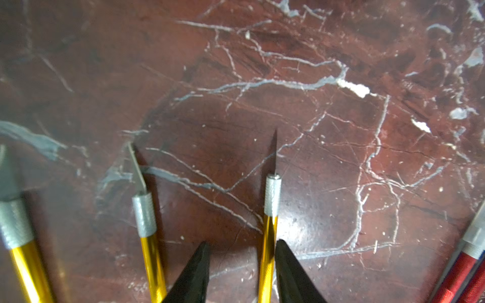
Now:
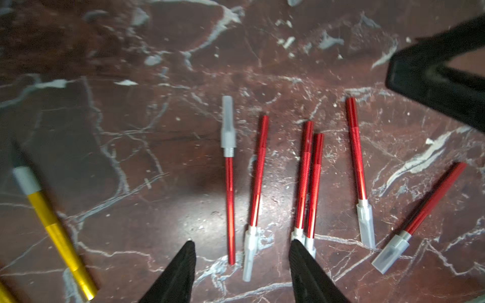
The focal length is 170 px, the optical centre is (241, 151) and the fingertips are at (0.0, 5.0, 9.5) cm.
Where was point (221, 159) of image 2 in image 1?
[449, 250]
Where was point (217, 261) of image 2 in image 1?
out of view
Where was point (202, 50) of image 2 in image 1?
out of view
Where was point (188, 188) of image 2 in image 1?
[405, 268]
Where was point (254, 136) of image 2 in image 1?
out of view
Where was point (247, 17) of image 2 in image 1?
out of view
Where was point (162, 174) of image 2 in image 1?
[393, 242]
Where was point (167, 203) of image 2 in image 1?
[379, 275]
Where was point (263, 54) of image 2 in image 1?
out of view
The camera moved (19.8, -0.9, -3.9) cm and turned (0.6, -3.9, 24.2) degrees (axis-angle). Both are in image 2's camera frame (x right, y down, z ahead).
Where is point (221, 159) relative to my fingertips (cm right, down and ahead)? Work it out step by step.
Match in image 1: (449, 250)
Lens distortion: small
With the camera's turn undone = (449, 250) rotated by (-0.6, 3.9, -24.2) degrees = (508, 156)
Disparity in x = 508 - 221 = 287 px
Pixels from centre = 508 - 241 = 267 px
Depth = (focal length * move right - pixels from centre * move ahead) / disparity = (170 * 19.8 - 267 * (-3.9)) / 287 = (3366 - (-1041.3)) / 287 = 4407.3 / 287 = 15.4 cm
Right of the camera = (x - centre x) * depth / focal length = (221 - 241) * 15.4 / 170 = -1.8 cm
Down from the camera = (y - centre y) * depth / focal length = (159 - 151) * 15.4 / 170 = 0.7 cm
Offset = (right, down, depth) - fingertips = (-1.8, 0.7, 15.4) - (0.0, 5.0, 9.5) = (-1.8, -4.3, 5.9) cm
Between the fingers? no
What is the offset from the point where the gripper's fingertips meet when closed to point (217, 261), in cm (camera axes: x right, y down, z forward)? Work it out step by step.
Match in image 1: out of view, so can't triangulate
Estimated depth: about 16.1 cm
Right of the camera: about -2.3 cm
Down from the camera: about 9.9 cm
Offset = (right, down, depth) - fingertips = (-2.3, 9.9, 16.1) - (0.0, 5.0, 9.5) = (-2.3, 4.9, 6.6) cm
Between the fingers? no
